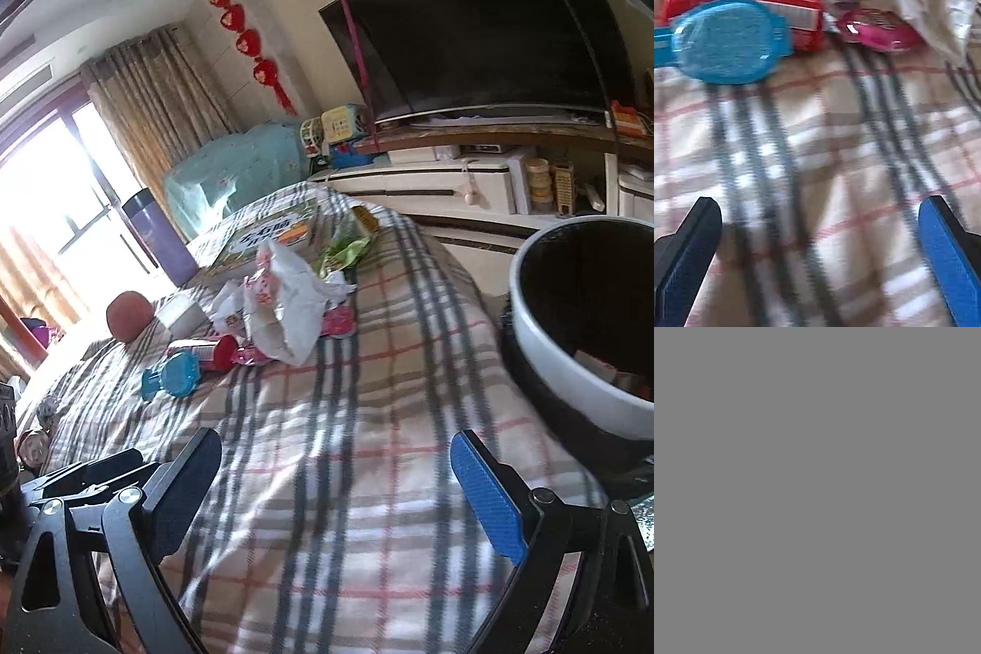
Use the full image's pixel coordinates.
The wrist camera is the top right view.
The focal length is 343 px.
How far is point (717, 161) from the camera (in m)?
0.14
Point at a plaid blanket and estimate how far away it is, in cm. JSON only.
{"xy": [793, 155], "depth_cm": 14.8}
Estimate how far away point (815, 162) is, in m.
0.15
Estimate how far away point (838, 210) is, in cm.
14.1
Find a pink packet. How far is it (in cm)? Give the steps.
Location: (876, 33)
Edge pixels: (835, 23), (921, 37)
Apparent span = √((921 - 835)² + (37 - 23)²) = 87 px
Physical span ≈ 5.4 cm
Distance from the camera = focal length × physical span / apparent span = 343 × 5.4 / 87 = 21.3 cm
